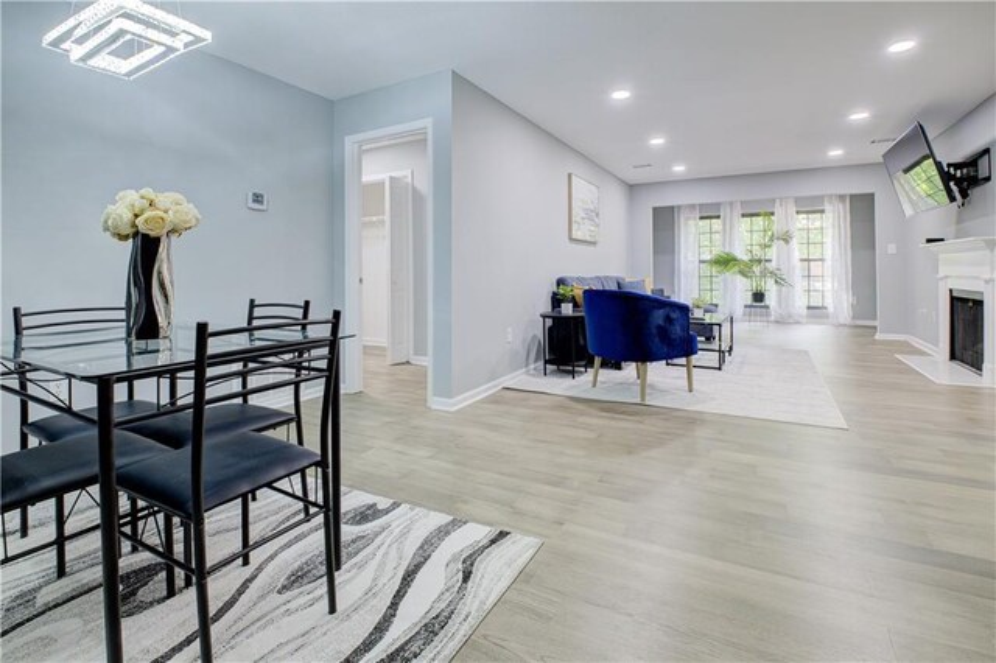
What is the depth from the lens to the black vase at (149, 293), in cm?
180.8
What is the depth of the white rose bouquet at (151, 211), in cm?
179.5
